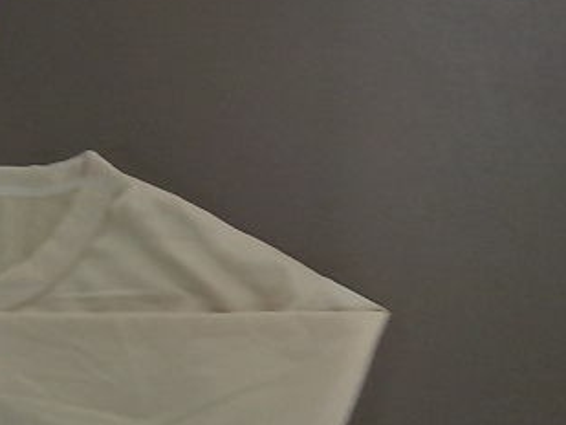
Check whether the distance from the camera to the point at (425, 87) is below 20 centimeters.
No
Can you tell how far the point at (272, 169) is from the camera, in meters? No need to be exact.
0.42 meters
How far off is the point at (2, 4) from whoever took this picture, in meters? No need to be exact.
0.44 meters
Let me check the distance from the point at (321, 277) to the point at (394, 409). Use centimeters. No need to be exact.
7 centimeters
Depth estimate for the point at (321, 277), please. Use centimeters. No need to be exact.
40 centimeters
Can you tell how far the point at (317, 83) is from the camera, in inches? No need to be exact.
17 inches
